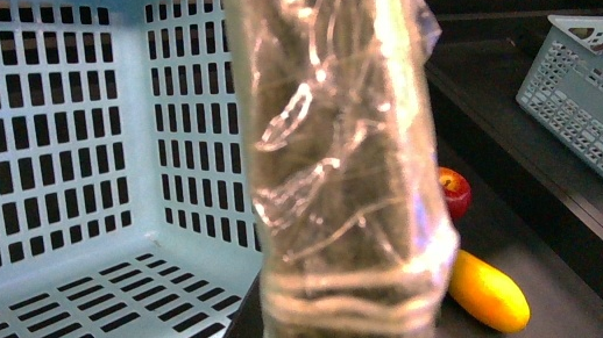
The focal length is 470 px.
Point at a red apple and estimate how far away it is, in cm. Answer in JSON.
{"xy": [459, 195], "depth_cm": 68.4}
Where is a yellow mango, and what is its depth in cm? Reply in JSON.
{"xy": [482, 288], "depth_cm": 57.3}
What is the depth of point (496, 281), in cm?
57.4
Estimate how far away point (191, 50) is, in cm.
33.5
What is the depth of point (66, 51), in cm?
31.9
